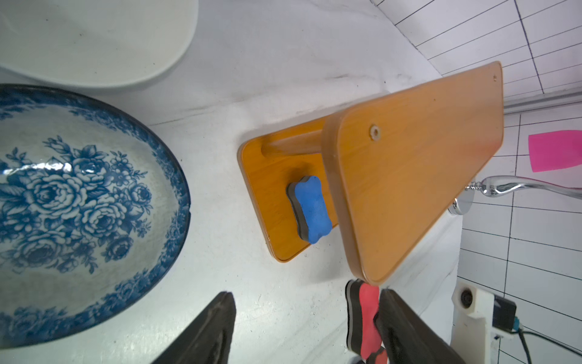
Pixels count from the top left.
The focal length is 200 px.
**Question:** how much the gripper must go left-right, up-down and front-back for touching the white bowl @ (94, 42)?
**Answer:** 148 mm left, 106 mm up, 110 mm forward

**Question:** Work out how far the gripper fingertips are from the blue-and-white bowl @ (79, 205).
**Answer:** About 162 mm

